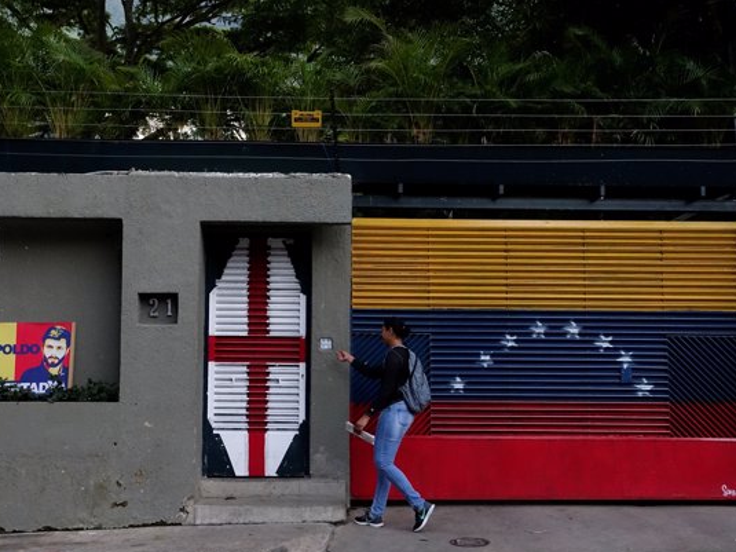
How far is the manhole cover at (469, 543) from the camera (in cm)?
619.3
